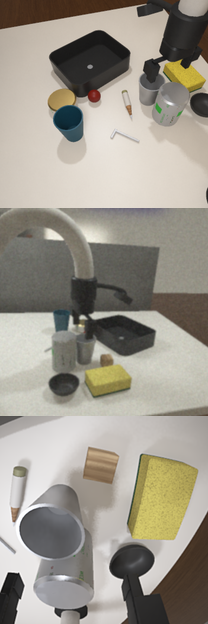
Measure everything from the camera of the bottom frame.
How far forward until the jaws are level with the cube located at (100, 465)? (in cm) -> 9.0 centimeters more.
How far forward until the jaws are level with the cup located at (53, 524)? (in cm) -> 9.6 centimeters more.
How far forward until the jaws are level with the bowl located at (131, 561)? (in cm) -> 11.6 centimeters more.
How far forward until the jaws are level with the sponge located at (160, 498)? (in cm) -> 8.3 centimeters more.
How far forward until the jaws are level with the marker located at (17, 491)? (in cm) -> 10.9 centimeters more.
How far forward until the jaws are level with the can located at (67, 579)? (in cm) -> 1.6 centimeters more.
